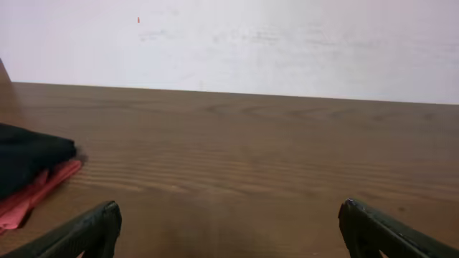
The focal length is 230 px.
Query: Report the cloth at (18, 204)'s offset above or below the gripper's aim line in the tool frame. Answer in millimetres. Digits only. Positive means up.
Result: -124
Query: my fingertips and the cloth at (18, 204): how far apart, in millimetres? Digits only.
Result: 304
